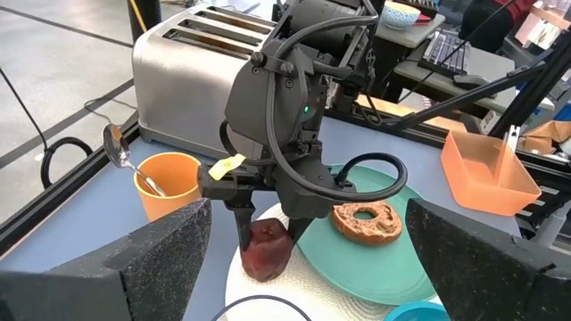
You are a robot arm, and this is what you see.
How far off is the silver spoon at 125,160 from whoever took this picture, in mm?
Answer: Roughly 328 millimeters.
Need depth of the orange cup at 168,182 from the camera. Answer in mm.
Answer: Roughly 387 millimeters.
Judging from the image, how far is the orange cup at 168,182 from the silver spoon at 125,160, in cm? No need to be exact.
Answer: Roughly 7 centimeters.
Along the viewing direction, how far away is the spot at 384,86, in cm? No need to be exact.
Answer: Roughly 101 centimeters.
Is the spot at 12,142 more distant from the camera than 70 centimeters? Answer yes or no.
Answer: Yes.
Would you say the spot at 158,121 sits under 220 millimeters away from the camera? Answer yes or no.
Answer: No.
